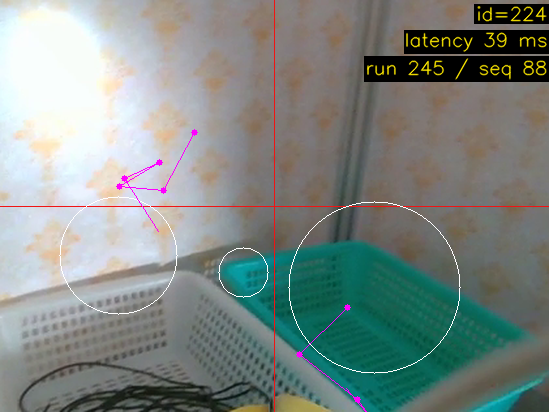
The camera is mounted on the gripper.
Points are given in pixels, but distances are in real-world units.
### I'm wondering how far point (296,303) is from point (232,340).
20.3 centimeters

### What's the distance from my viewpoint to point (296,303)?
75.1 centimeters

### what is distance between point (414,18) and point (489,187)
26.8 centimeters

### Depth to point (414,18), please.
76.3 centimeters

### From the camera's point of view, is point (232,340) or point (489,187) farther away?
point (489,187)

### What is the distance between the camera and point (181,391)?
56.2 centimeters

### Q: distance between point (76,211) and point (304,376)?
31.5 centimeters

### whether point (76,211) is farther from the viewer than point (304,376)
yes

